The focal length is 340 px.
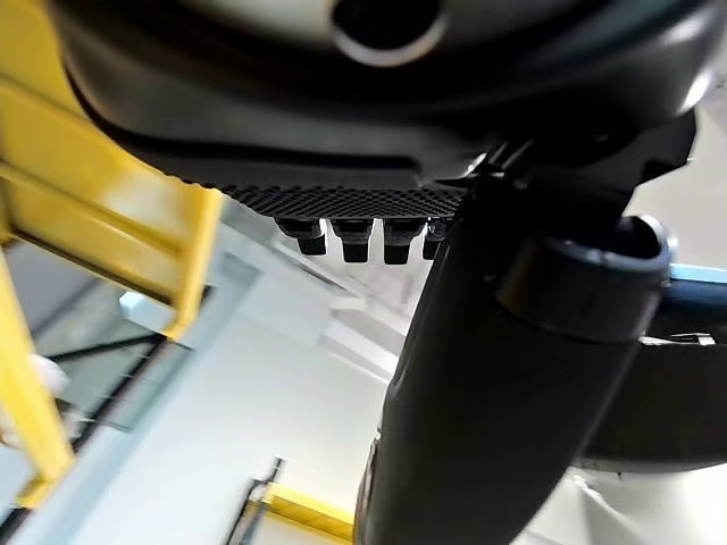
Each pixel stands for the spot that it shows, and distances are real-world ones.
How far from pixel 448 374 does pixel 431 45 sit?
0.050m

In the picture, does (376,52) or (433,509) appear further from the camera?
(433,509)

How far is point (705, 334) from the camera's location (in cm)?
8.9

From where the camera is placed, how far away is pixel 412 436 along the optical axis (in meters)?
0.069

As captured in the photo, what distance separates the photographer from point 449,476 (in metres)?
0.069

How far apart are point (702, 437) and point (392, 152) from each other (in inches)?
3.96

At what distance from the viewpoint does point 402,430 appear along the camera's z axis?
0.072m

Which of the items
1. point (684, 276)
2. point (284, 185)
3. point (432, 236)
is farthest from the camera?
point (432, 236)

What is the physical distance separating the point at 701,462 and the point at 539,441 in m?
0.058

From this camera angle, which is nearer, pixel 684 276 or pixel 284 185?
pixel 284 185

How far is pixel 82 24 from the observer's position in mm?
39

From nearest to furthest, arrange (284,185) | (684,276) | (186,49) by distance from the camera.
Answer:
(186,49) < (284,185) < (684,276)

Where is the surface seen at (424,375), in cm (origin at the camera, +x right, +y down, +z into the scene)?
(0.9, 1.7, 6.6)

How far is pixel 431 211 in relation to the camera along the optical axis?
0.084 metres

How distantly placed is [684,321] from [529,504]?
0.212ft

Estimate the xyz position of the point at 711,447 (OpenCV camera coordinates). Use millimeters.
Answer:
(81, 39, 82)

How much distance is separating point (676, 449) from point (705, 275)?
47mm

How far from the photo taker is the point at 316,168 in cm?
5.6

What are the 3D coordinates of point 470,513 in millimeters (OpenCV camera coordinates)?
(19, 48, 73)

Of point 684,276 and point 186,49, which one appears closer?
point 186,49

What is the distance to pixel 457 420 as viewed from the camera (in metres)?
0.064

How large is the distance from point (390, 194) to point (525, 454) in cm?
5.7

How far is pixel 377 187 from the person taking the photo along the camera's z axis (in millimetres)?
60
